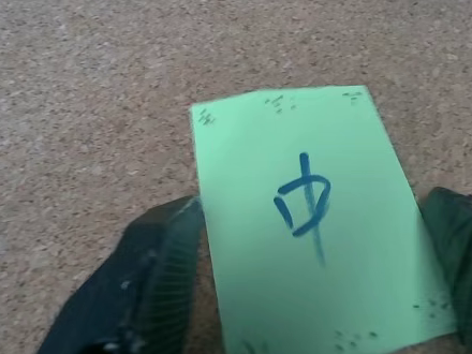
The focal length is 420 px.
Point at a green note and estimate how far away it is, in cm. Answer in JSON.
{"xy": [330, 283], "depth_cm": 9.5}
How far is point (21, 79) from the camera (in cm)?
13.0
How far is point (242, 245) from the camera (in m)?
0.100
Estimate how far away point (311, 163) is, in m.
0.112
